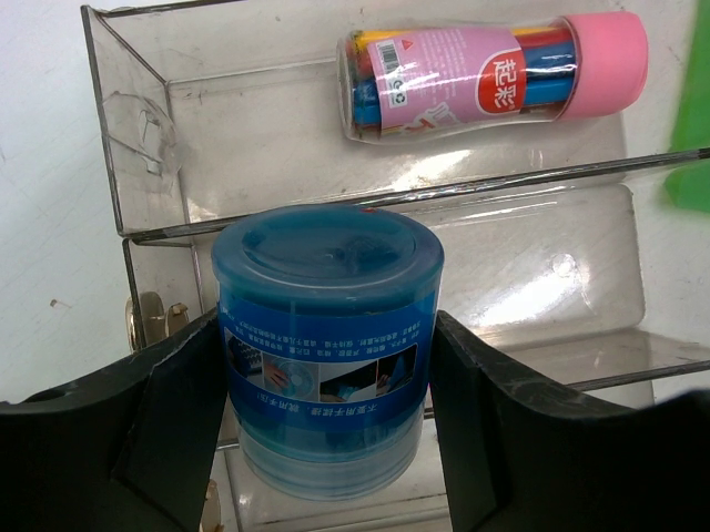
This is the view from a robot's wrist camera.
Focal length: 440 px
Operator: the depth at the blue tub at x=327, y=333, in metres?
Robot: ~0.096 metres
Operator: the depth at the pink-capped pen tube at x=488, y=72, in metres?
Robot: ~0.167 metres
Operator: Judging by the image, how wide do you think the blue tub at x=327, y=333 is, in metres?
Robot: ~0.054 metres
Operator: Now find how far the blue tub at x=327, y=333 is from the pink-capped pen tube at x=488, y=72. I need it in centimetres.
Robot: ~13.0 centimetres
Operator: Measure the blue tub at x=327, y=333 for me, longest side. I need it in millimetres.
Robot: ~85 millimetres
